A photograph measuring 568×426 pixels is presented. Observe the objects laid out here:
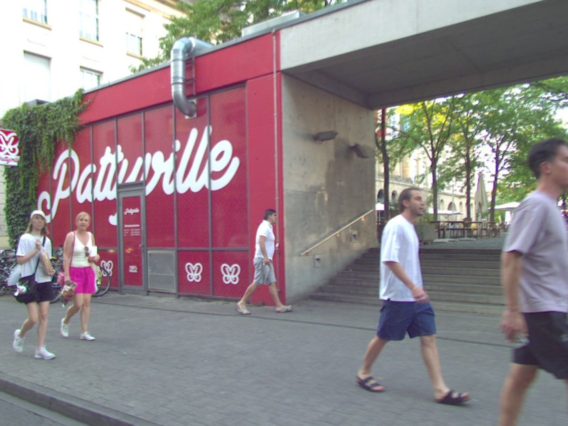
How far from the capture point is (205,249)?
33.8 ft

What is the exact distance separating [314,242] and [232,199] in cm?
180

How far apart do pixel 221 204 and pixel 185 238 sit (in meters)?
1.21

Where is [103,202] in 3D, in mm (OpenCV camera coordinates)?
(-4530, -260, 12304)

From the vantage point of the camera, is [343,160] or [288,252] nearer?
[288,252]

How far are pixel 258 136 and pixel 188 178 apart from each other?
2061 millimetres

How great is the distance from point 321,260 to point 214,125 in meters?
3.44

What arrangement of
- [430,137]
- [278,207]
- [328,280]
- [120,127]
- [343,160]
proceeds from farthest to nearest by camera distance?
[430,137] → [120,127] → [343,160] → [328,280] → [278,207]

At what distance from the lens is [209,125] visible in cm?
1028

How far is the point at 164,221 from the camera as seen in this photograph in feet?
36.4

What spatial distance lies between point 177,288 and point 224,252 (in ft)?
5.11

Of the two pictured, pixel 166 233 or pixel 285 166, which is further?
pixel 166 233

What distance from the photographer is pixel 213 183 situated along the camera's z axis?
1021 cm

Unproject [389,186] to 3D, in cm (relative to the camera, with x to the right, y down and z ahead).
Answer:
(89, -21, 438)

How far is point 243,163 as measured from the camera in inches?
385

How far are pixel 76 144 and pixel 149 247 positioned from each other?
3.93 m

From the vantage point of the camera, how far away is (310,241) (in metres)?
9.84

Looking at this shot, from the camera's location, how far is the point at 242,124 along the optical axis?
32.1ft

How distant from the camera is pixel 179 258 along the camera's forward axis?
35.2 ft

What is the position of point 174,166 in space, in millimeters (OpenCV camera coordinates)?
(-2396, -990, 10878)

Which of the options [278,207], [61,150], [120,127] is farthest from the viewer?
[61,150]

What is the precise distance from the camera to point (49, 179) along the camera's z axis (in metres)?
13.8

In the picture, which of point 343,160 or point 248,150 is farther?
point 343,160
